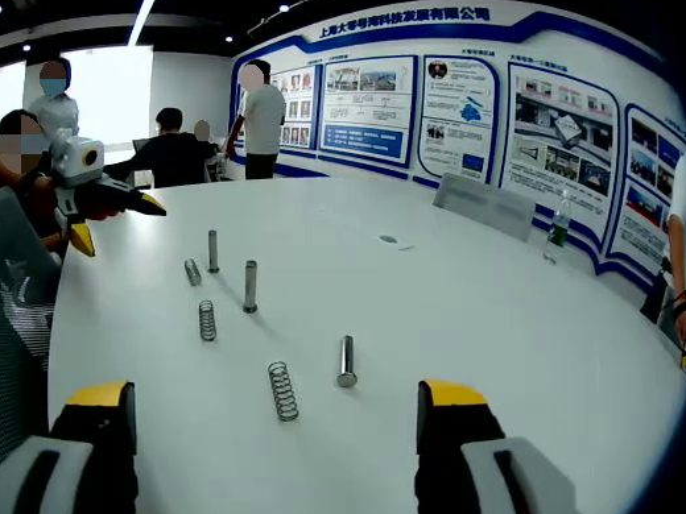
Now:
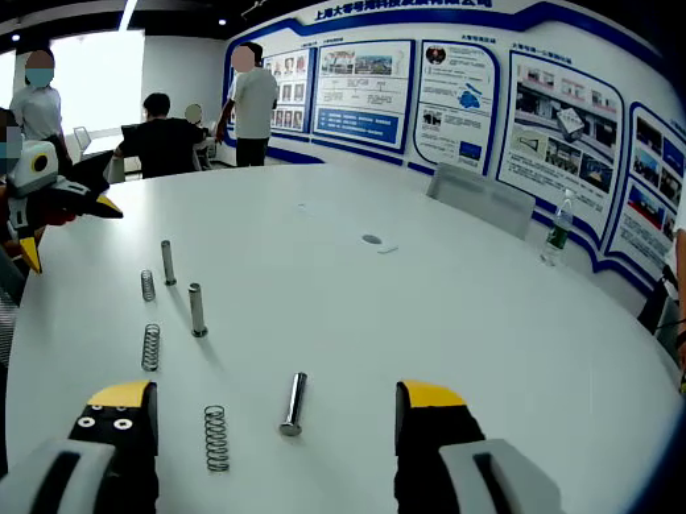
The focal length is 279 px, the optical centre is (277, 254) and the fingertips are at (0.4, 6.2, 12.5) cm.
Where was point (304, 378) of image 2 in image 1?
[350, 340]
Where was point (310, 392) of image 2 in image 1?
[358, 351]
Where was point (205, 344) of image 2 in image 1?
[256, 318]
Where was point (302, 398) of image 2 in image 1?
[353, 356]
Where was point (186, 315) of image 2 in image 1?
[236, 295]
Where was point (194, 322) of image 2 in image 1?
[247, 298]
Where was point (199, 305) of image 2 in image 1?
[254, 281]
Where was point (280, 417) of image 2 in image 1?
[334, 374]
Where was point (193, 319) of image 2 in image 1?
[246, 296]
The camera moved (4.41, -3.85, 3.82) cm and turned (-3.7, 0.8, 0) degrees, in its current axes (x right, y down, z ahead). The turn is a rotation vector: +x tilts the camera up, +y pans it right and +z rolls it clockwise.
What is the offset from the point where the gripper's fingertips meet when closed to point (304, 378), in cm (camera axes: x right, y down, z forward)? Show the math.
Same point in image 1: (350, 340)
Lens distortion: small
Without the rotation = (350, 340) rotated by (3.7, -0.8, 0) degrees = (345, 320)
Disparity in y = 320 - 378 = -58 px
Pixels from centre = 320 - 254 = 66 px
Depth = (focal length * move down - pixels from centre * move ahead) / disparity = (279 * (-3.85) - 66 * 3.82) / (-58) = (-1074.15 - 252.12) / (-58) = -1326.27 / (-58) = 22.9 cm
Right of the camera: about 2.4 cm
Down from the camera: about 10.9 cm
Offset = (right, down, depth) - fingertips = (2.4, 10.9, 22.9) - (0.4, 6.2, 12.5) = (2.0, 4.7, 10.4) cm
Between the fingers? no
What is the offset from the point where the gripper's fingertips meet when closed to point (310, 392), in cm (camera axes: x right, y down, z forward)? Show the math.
Same point in image 1: (358, 351)
Lens distortion: small
Without the rotation = (358, 351) rotated by (3.7, -0.8, 0) degrees = (352, 331)
Disparity in y = 331 - 392 = -61 px
Pixels from centre = 331 - 254 = 77 px
Depth = (focal length * move down - pixels from centre * move ahead) / disparity = (279 * (-3.85) - 77 * 3.82) / (-61) = (-1074.15 - 294.14) / (-61) = -1368.29 / (-61) = 22.4 cm
Right of the camera: about 2.9 cm
Down from the camera: about 12.2 cm
Offset = (right, down, depth) - fingertips = (2.9, 12.2, 22.4) - (0.4, 6.2, 12.5) = (2.5, 6.0, 9.9) cm
Between the fingers? no
